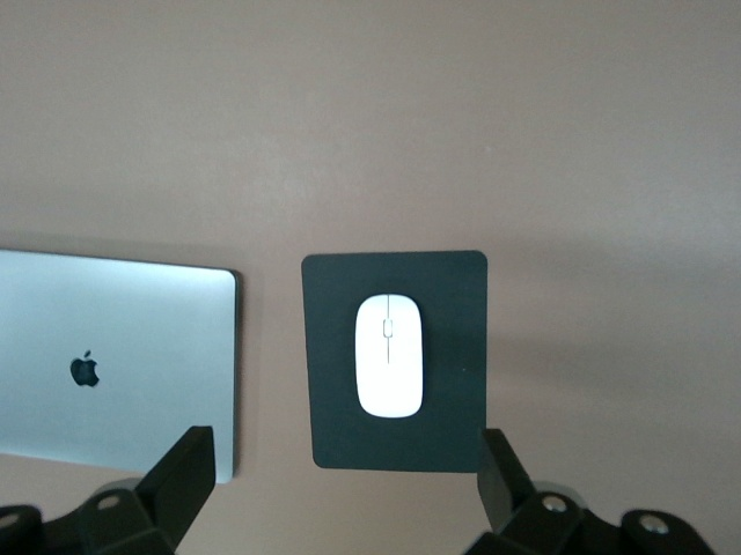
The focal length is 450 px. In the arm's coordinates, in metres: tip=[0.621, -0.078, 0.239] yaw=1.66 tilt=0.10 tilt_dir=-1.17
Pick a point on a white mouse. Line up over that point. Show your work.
White mouse: pixel (387, 323)
Spot straight below the gripper: (387, 323)
Error right in the picture ≈ 0.000 m
Error up in the picture ≈ 0.000 m
Picture right, in the arm's axes = (cos(yaw), sin(yaw)) = (cos(1.66), sin(1.66)) = (-0.089, 0.996)
Picture up, in the arm's axes = (-sin(yaw), cos(yaw)) = (-0.996, -0.089)
Move = error right × picture right + error up × picture up = 0.000 × (-0.089, 0.996) + 0.000 × (-0.996, -0.089) = (0.000, 0.000) m
Target = tip + move = (0.621, -0.078) + (0.000, 0.000) = (0.621, -0.078) m
Distance to move = √(0.000² + 0.000²) = 0.000 m
Lined up to begin with (within 0.02 m)? 0.000 < 0.02, so yes
